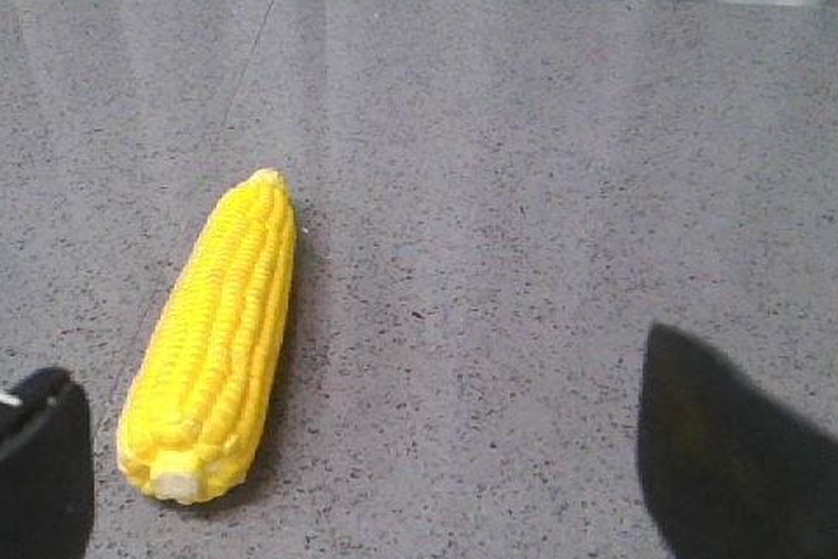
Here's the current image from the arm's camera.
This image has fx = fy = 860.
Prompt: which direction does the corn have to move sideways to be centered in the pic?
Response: right

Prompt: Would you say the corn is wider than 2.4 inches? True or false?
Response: False

